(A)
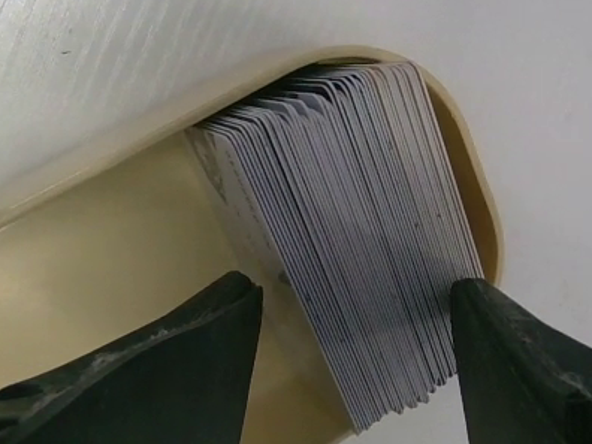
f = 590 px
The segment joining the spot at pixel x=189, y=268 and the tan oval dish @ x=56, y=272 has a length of 3.5cm.
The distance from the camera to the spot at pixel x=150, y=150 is 16.5cm.
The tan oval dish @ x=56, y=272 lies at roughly 16.8cm from the camera.
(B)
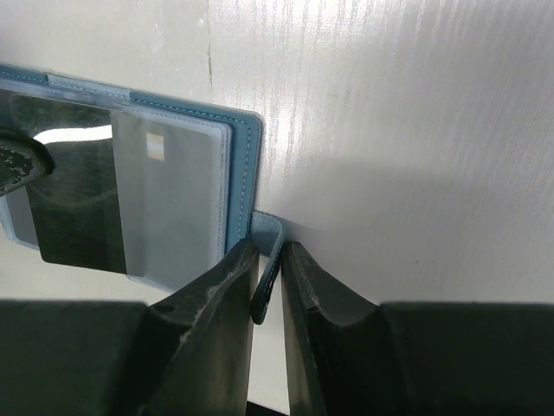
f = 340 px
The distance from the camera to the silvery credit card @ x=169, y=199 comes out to 15.1cm.
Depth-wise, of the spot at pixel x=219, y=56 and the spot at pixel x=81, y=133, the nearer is the spot at pixel x=219, y=56.
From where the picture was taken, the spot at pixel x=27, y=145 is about 14.4cm away.
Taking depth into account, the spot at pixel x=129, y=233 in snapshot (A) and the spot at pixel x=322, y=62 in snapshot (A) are 7.3cm apart.
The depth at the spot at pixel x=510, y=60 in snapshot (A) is 20.2cm.
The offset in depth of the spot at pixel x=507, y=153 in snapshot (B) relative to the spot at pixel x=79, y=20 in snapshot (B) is -2.6cm.
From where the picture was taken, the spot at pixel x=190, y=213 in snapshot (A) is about 17.4cm away.
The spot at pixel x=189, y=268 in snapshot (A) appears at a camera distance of 17.8cm.
